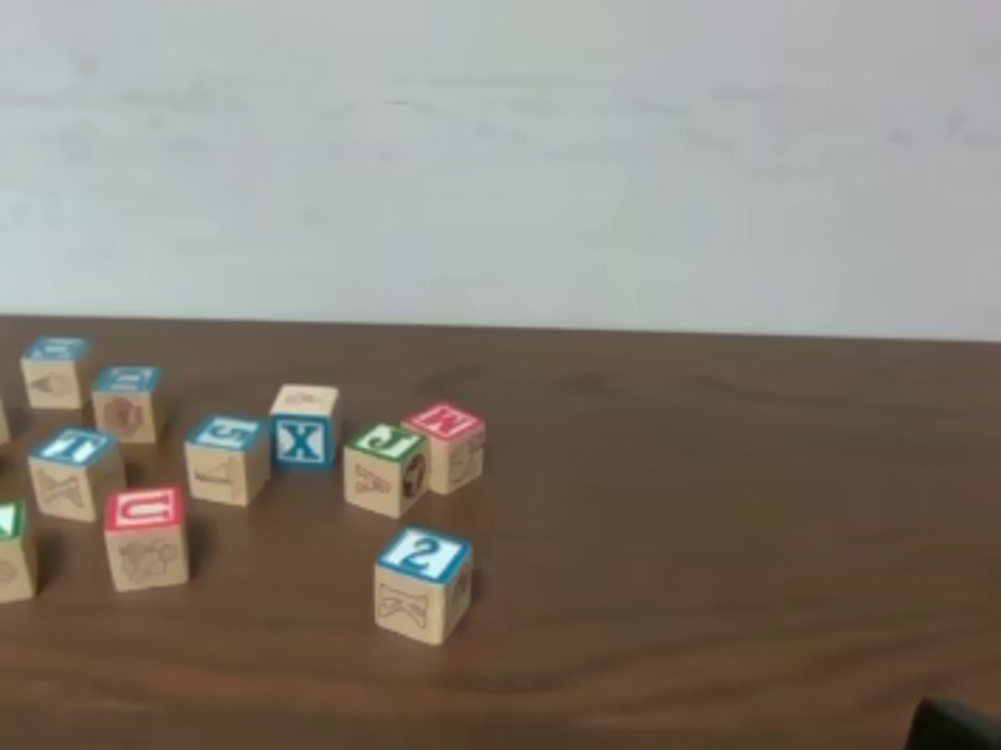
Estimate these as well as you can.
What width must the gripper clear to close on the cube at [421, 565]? A gripper closing on the cube at [421, 565] needs an opening of about 1.5 inches.
